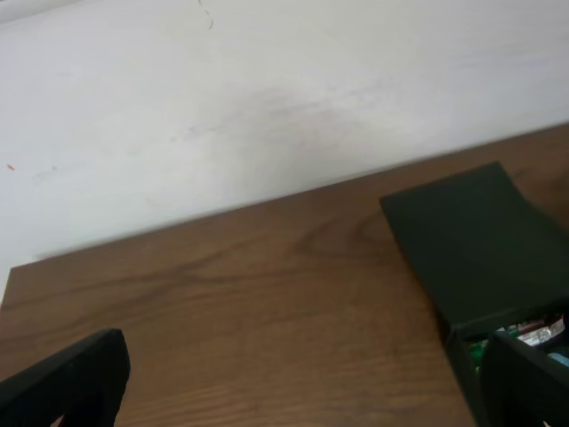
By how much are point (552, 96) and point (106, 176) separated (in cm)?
72.4

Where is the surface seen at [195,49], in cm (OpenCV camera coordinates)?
(-11.1, -20.4, 48.0)

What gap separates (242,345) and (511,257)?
374 millimetres

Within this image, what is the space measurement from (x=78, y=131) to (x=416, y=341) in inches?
21.46

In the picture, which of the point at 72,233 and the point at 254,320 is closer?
the point at 254,320

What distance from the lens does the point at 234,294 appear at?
58.3 cm

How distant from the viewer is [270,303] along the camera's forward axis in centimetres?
56.3

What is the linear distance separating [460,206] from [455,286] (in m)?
0.154

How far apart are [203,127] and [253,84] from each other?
0.332 feet

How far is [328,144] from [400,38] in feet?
0.621

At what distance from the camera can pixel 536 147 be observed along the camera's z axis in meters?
0.600

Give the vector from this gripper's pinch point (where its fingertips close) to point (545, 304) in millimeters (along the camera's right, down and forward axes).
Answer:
(291, 68, 323)

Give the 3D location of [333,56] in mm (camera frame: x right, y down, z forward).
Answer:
(65, -208, 506)

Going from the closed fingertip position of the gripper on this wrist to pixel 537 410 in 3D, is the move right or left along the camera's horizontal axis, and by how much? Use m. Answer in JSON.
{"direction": "right", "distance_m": 0.046}

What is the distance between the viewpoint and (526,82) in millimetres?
567

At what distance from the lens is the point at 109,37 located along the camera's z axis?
459 millimetres

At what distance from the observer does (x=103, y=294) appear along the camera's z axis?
635 mm

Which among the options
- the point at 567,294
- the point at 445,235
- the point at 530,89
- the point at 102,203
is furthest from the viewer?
the point at 102,203

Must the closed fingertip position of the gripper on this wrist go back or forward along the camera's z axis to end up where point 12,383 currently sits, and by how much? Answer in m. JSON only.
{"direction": "back", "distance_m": 0.028}

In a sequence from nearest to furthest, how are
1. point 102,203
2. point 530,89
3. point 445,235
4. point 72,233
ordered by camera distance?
point 445,235, point 530,89, point 102,203, point 72,233

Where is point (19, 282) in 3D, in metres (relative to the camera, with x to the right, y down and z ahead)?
(-0.466, 0.122, 0.690)

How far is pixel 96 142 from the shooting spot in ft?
1.877

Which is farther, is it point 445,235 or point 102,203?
point 102,203

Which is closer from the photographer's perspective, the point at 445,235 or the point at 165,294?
the point at 445,235

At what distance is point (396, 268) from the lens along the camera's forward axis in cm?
54.7

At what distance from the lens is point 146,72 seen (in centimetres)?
49.7

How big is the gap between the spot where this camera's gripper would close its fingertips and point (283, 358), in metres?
0.450
